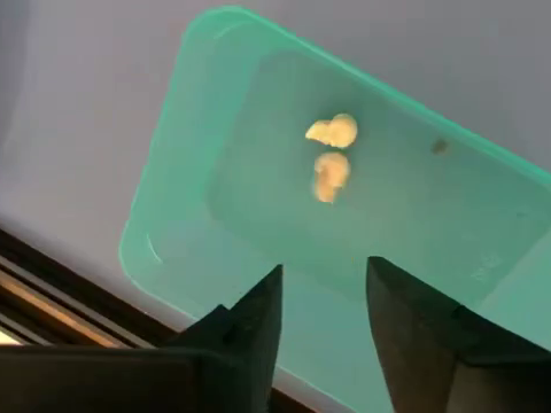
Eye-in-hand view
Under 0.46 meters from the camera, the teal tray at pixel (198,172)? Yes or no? Yes.
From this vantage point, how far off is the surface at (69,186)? 24.6 centimeters.
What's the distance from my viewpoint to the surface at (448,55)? 16.4 centimeters.
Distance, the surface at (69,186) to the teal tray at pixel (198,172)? 9.6 centimeters.
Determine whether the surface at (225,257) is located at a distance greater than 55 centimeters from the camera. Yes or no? No.
